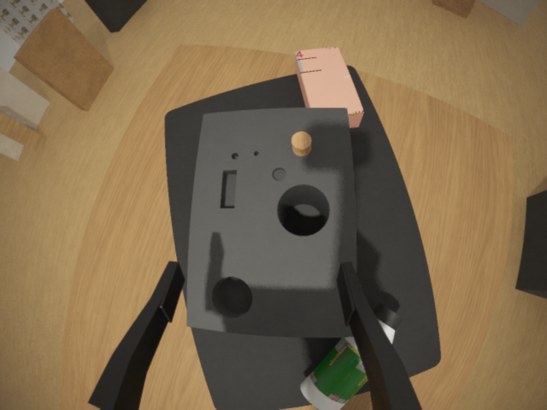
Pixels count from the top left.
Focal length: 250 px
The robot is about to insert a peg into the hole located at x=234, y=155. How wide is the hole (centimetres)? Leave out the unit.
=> 0.6
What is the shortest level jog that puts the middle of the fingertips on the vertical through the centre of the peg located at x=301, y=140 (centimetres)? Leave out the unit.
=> 9.6
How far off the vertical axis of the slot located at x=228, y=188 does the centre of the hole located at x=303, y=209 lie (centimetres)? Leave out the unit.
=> 6.0
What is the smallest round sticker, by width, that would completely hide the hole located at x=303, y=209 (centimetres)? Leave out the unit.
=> 3.9
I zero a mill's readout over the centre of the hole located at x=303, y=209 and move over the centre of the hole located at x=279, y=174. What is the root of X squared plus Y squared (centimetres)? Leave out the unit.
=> 3.3
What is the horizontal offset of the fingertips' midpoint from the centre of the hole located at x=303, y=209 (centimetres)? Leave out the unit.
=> 5.0
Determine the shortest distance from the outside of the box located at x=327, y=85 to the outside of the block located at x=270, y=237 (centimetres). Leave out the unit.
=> 1.3
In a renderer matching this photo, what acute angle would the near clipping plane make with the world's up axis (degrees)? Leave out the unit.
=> 76
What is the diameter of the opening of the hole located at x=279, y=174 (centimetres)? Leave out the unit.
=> 1.1
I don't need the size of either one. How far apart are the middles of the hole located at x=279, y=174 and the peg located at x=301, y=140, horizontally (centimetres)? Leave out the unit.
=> 2.8
